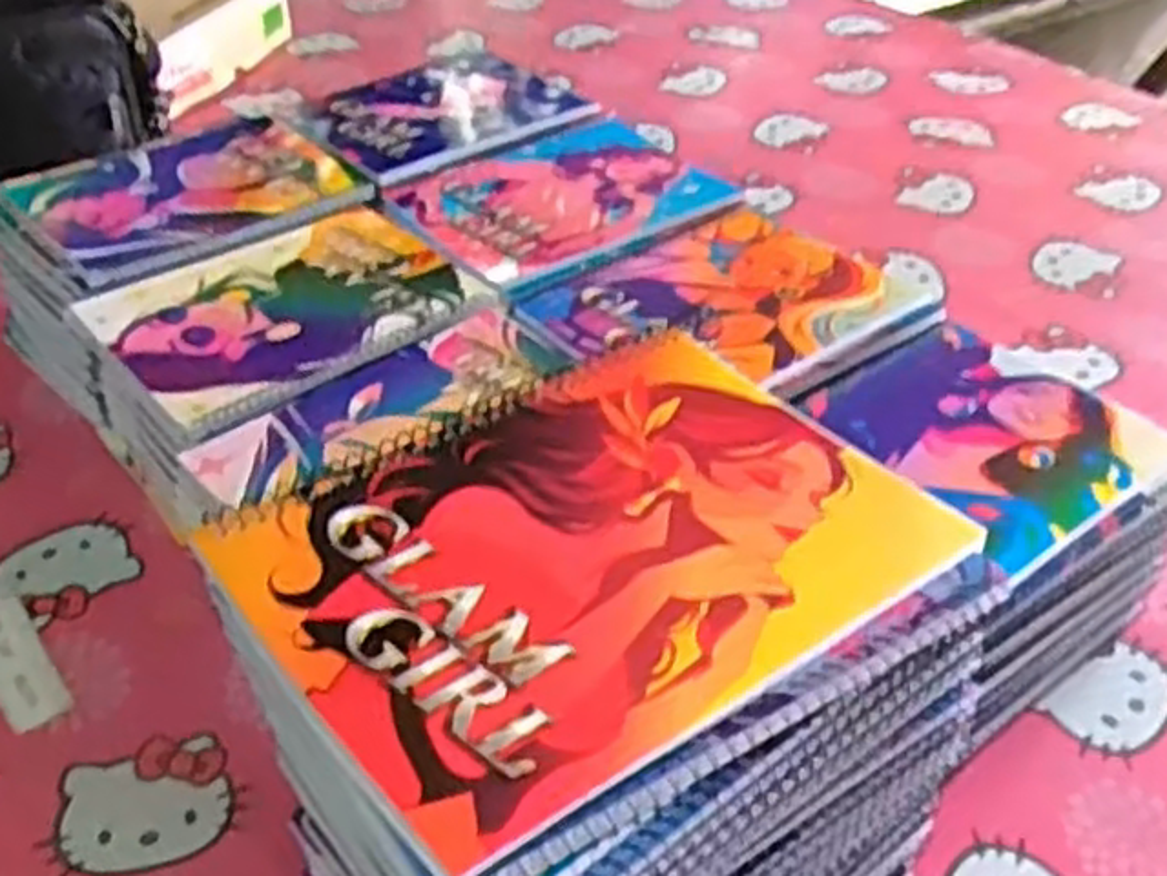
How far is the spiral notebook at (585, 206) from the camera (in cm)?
81.2
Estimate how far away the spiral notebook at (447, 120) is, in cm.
94.0
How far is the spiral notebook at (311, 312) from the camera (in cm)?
70.0
